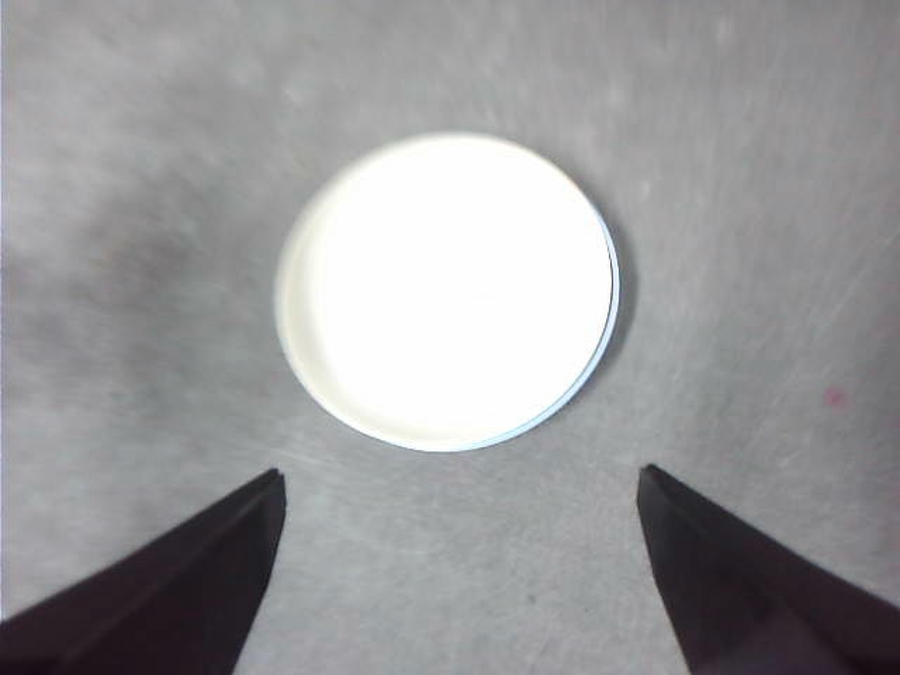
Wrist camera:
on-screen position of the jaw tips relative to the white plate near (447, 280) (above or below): below
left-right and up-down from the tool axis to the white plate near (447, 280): left by 1 centimetre, down by 4 centimetres
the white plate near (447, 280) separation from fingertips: 30 centimetres
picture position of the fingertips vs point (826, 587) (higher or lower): higher
